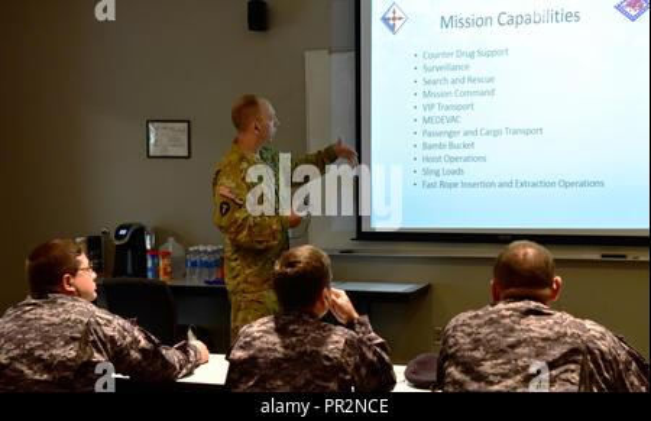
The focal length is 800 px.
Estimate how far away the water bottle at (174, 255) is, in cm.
460.9
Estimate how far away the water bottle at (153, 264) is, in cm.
449.2
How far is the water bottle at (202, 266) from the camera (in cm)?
439.8
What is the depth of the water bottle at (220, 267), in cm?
437.9
